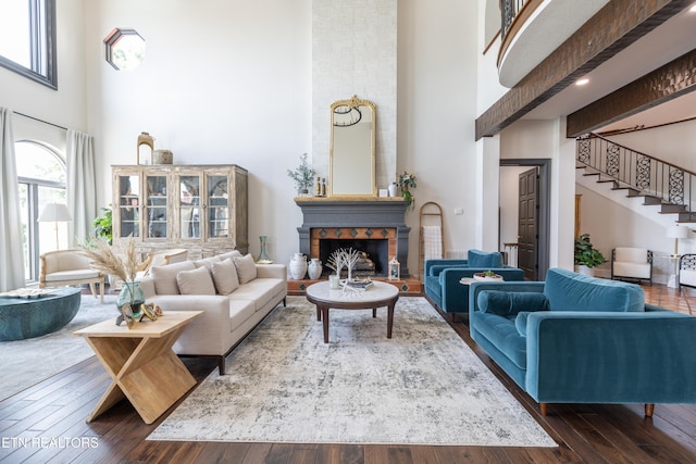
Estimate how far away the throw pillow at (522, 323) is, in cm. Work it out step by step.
Endpoints: (526, 311), (520, 336)
True size ~ 17.9 cm
Size in pixels = sqrt((526 - 520)**2 + (336 - 311)**2) = 26 px
Focal length ~ 310 px
Depth = focal length * true size / size in pixels = 310 * 17.9 / 26 = 213.4 cm
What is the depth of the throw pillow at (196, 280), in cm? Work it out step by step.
Endpoints: (176, 280), (212, 280)
True size ~ 33.6 cm
Size in pixels = 212 - 176 = 36 px
Depth = focal length * true size / size in pixels = 310 * 33.6 / 36 = 289.3 cm
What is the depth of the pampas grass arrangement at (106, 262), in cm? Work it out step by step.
Endpoints: (79, 249), (137, 249)
True size ~ 37.3 cm
Size in pixels = 137 - 79 = 58 px
Depth = focal length * true size / size in pixels = 310 * 37.3 / 58 = 199.4 cm
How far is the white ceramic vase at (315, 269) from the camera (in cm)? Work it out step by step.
Endpoints: (314, 258), (314, 280)
True size ~ 37.7 cm
Size in pixels = 280 - 258 = 22 px
Depth = focal length * true size / size in pixels = 310 * 37.7 / 22 = 531.2 cm
